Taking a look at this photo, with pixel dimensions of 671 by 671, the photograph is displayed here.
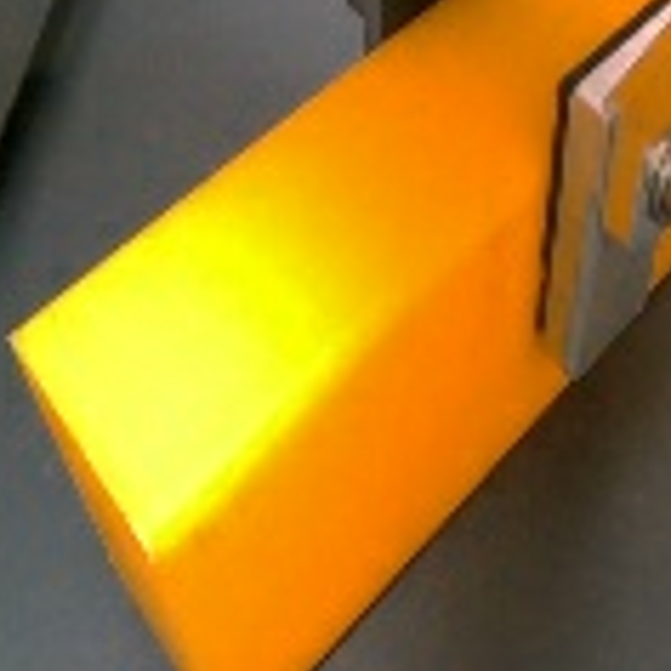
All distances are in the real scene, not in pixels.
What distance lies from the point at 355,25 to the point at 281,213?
10.3 cm

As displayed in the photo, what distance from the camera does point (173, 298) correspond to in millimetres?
120

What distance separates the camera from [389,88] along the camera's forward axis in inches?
5.40

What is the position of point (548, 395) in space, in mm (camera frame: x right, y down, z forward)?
(37, 8, 153)

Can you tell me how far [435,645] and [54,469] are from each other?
7.2 cm

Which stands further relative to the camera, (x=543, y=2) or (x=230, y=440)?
(x=543, y=2)

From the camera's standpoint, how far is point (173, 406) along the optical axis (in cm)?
11.2

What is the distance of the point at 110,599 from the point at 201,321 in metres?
0.05

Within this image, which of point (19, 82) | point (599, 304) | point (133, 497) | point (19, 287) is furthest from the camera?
point (19, 82)

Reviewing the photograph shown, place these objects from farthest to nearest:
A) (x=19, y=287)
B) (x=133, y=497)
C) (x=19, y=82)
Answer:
(x=19, y=82), (x=19, y=287), (x=133, y=497)

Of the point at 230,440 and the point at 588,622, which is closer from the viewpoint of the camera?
the point at 230,440

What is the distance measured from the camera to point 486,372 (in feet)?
0.47

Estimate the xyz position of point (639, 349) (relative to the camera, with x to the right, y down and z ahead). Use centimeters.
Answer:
(5.7, 0.2, 16.2)

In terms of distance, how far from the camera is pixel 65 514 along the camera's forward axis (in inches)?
6.22

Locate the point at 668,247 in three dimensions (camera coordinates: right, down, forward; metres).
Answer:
(0.063, -0.013, 0.163)

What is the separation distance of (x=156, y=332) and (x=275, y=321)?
0.050ft

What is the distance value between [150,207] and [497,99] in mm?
87

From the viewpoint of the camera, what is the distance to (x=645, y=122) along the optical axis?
0.11 m

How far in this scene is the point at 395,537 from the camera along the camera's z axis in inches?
5.73

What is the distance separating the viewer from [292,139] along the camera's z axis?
13.2 cm

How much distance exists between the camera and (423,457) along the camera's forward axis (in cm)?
14.1

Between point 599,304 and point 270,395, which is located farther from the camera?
point 599,304

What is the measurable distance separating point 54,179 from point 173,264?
0.09 metres
